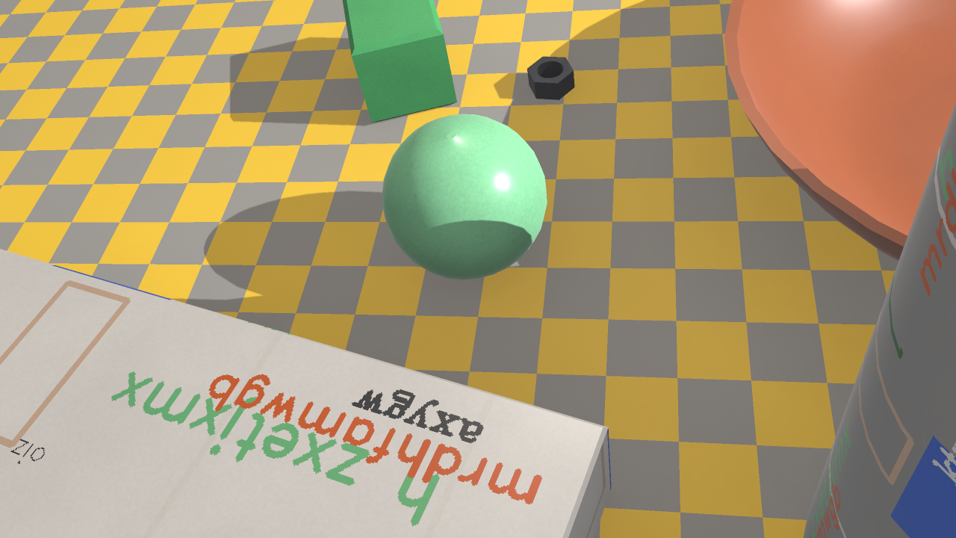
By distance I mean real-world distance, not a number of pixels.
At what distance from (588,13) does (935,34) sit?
0.107m

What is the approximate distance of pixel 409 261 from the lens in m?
0.235

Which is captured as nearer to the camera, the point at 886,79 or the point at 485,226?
the point at 485,226

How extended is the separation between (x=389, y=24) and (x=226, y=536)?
0.159 m

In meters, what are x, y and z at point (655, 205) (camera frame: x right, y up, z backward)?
(0.049, 0.017, -0.236)

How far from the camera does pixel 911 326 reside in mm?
101

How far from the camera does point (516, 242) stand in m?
0.207

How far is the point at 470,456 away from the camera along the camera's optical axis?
6.45 inches

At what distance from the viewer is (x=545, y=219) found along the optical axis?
23.8cm

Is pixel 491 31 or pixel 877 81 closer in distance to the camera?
pixel 877 81

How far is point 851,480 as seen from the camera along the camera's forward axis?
0.130m

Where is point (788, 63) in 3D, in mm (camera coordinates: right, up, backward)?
(85, 56, -237)

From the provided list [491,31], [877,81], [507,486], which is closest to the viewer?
[507,486]

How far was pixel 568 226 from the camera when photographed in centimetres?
23.5

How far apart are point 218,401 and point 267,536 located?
0.034 m

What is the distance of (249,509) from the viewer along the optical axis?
0.163 metres

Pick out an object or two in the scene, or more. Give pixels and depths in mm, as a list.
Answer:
- block (399, 56): 257 mm

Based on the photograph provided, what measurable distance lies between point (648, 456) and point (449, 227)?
0.223 ft
